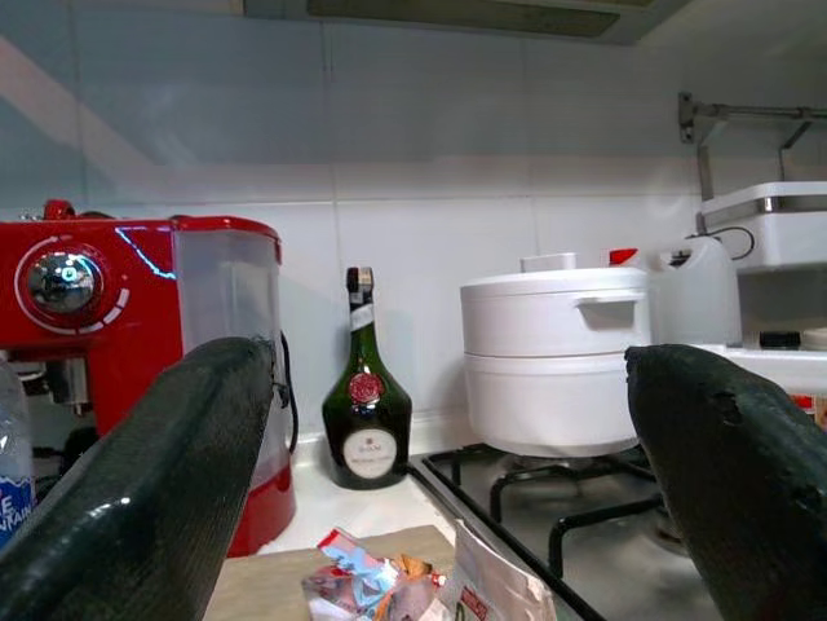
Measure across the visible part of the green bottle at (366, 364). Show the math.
True size ~ 23.5 cm
Edges: (366, 267), (366, 485)
Size in the image = 485 - 267 = 218 px
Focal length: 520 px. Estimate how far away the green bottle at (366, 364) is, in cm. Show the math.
Depth = focal length * true size / size in the image = 520 * 23.5 / 218 = 56.1 cm
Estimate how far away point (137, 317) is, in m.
0.399
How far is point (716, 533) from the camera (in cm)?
7.3
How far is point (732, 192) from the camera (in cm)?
83.4
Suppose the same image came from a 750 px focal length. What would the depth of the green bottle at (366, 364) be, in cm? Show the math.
Depth = focal length * true size / size in the image = 750 * 23.5 / 218 = 80.8 cm
